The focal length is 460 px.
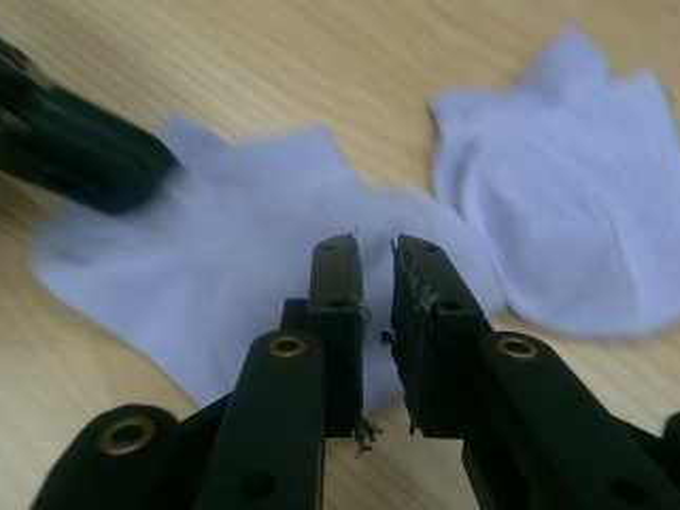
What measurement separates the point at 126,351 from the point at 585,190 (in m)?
0.156

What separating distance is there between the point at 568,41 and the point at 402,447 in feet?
0.580

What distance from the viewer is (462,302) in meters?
0.075

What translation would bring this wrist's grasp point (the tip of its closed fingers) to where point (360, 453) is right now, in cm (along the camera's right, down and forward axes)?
(-0.1, 4.7, 1.1)

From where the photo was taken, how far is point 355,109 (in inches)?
7.11

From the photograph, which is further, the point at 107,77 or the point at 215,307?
the point at 107,77

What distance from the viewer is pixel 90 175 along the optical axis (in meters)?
0.125

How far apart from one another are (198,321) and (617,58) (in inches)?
8.51

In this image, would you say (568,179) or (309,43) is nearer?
(568,179)

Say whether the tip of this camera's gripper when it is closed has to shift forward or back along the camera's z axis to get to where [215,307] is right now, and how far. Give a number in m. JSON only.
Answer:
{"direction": "forward", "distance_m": 0.023}

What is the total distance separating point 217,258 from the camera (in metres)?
0.141

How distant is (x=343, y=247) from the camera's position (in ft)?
0.316

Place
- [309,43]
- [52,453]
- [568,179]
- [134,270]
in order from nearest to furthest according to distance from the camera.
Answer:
[52,453]
[134,270]
[568,179]
[309,43]

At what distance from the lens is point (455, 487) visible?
12.3 centimetres

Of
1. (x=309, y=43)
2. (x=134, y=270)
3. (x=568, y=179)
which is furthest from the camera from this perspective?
(x=309, y=43)

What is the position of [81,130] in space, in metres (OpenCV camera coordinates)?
(-0.068, -0.033, 0.119)

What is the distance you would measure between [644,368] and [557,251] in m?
0.046

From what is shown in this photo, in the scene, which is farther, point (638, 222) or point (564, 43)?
point (564, 43)

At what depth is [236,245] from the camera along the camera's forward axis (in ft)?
0.471

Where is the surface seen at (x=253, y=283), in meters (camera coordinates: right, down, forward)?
(-0.026, 0.009, 0.140)

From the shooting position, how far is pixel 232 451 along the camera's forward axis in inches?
1.92

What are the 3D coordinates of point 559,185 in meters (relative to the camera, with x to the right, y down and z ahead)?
(0.076, -0.024, 0.161)

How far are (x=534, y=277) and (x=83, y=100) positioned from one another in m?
0.139

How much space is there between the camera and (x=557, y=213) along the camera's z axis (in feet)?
0.498

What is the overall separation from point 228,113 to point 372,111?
0.182ft

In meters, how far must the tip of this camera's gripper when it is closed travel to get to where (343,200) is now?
0.046

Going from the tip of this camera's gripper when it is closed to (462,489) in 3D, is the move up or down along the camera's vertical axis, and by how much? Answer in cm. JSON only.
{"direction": "down", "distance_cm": 5.6}
